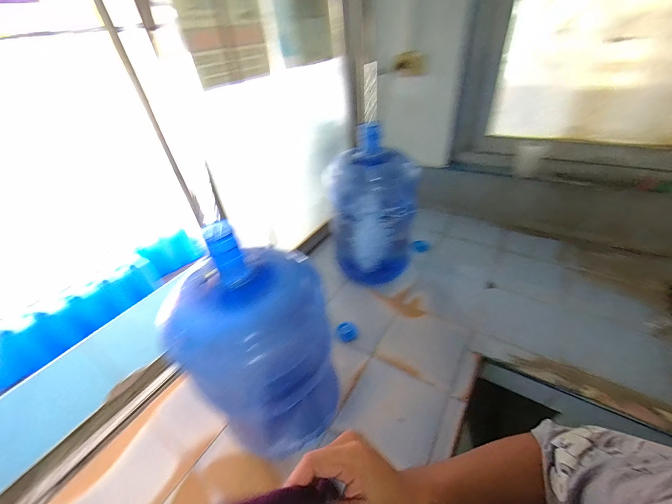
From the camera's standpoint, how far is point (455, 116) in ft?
3.355

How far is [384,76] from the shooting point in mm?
1058

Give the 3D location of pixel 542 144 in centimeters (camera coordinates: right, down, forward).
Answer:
(72.1, -37.5, 100.0)

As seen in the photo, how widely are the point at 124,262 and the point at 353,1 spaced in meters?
2.428

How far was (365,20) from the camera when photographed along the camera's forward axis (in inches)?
38.23

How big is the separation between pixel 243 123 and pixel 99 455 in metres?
1.193

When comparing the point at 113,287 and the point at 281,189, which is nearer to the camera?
the point at 281,189

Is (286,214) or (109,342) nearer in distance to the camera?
(109,342)

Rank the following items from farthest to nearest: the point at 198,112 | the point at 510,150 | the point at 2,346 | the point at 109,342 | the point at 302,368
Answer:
the point at 2,346
the point at 198,112
the point at 510,150
the point at 109,342
the point at 302,368

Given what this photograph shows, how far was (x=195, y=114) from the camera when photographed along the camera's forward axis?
1235 mm

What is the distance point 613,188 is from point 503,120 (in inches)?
15.91

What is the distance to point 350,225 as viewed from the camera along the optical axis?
831mm

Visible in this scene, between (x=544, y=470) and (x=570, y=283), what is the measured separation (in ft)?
2.657

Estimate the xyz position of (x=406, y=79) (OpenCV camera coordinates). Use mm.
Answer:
(257, -625, 1043)

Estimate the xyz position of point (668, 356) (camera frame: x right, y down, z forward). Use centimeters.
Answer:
(75.9, 23.7, 65.5)

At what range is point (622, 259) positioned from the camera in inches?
35.33

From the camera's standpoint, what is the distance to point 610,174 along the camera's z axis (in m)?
0.917

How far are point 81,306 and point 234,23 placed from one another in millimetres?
2382

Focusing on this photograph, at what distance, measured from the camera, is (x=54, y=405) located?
0.715 m

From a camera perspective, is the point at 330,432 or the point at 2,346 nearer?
the point at 330,432

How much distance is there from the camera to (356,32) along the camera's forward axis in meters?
1.005

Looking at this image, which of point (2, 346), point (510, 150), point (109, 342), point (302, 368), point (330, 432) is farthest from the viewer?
point (2, 346)
